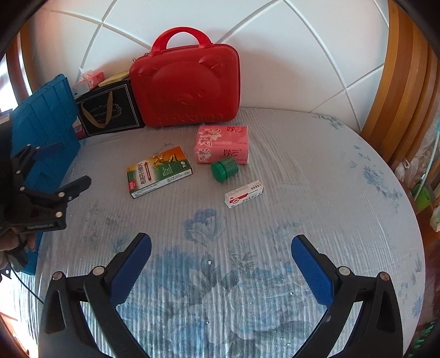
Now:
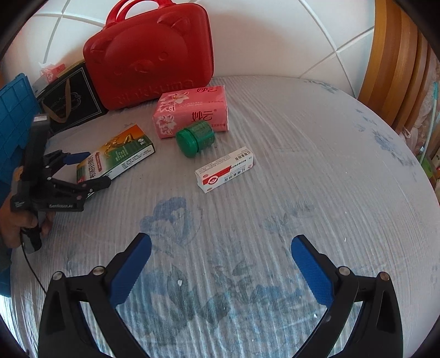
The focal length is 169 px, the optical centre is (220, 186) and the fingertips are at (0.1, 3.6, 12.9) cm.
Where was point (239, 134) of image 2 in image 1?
[255, 167]
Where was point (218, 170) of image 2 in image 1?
[239, 195]
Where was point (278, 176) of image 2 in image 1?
[278, 202]
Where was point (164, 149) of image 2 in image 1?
[200, 172]
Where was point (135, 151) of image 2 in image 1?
[178, 171]
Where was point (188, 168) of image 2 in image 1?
[218, 190]
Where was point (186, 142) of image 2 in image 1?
[219, 172]
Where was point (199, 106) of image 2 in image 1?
[229, 145]
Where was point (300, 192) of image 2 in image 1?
[290, 214]
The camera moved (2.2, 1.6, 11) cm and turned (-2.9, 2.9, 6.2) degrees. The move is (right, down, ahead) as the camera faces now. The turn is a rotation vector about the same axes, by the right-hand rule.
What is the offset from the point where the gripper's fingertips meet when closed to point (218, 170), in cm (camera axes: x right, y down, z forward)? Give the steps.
Match in image 1: (239, 195)
Lens distortion: small
Without the rotation = (239, 195) rotated by (2.9, -2.9, -6.2) degrees = (231, 185)
Disparity in y = 185 - 170 = 15 px
Pixels from centre = 185 - 186 = -1 px
Depth = (focal length · move down - pixels from centre · move ahead) / disparity = (169 · 1.6 - (-1) · 11) / 15 = (270.4 - (-11)) / 15 = 281.4 / 15 = 18.8 cm
Right of the camera = (x - centre x) · depth / focal length = (218 - 220) · 18.8 / 169 = -0.2 cm
Down from the camera = (y - centre y) · depth / focal length = (170 - 186) · 18.8 / 169 = -1.8 cm
From the fingertips = (right, down, depth) - fingertips = (-0.2, -1.8, 18.8) - (0.1, 3.6, 12.9) = (-0.3, -5.4, 5.9) cm
Would closing now pinch that exact spot? no
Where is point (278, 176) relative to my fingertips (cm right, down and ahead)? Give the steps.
Match in image 1: (278, 202)
Lens distortion: too large to triangulate
Depth ≈ 20.8 cm
Right of the camera ≈ 7.6 cm
Down from the camera ≈ -1.3 cm
From the fingertips = (right, down, depth) - fingertips = (7.6, -1.3, 20.8) - (0.1, 3.6, 12.9) = (7.5, -4.9, 7.9) cm
Would closing now pinch that exact spot? no
